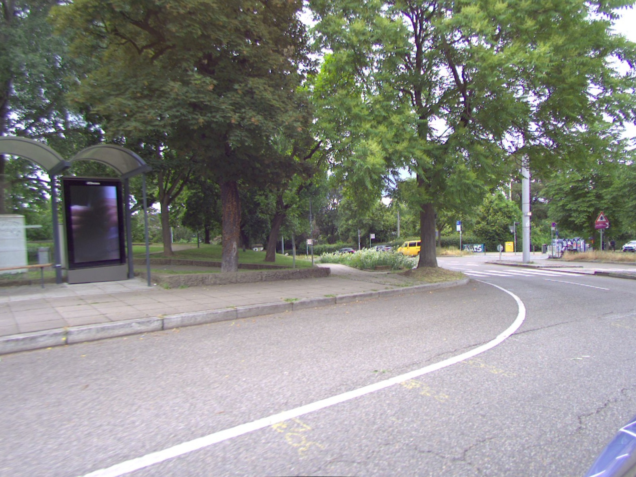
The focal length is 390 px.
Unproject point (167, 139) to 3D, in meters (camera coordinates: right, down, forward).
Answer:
(-3.41, -2.15, 8.88)

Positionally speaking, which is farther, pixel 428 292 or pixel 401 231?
pixel 401 231

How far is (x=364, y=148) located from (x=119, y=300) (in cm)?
548

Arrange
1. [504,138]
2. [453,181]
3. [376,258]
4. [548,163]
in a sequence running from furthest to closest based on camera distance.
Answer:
1. [376,258]
2. [504,138]
3. [548,163]
4. [453,181]

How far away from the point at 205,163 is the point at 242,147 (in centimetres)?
166

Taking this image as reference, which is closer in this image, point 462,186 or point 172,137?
point 172,137

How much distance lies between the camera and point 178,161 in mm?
18006

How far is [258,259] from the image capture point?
23145 mm

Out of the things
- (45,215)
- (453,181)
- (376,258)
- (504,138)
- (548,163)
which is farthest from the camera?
(376,258)

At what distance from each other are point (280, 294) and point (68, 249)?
4.90m

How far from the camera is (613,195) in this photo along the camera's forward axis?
2656 cm

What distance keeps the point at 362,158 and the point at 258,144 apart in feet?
7.52

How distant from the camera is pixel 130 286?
8457 mm

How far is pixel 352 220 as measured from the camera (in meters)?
55.4

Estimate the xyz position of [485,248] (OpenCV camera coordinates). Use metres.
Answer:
(21.77, 1.27, 51.38)

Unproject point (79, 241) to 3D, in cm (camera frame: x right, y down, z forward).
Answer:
(-533, 5, 879)

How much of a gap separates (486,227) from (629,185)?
26941 mm

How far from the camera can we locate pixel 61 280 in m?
8.72

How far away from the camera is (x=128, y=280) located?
30.2 feet

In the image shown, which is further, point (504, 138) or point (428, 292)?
point (504, 138)

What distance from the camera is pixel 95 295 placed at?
23.9ft

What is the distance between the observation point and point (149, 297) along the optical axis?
7219 mm

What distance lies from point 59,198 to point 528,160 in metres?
13.4
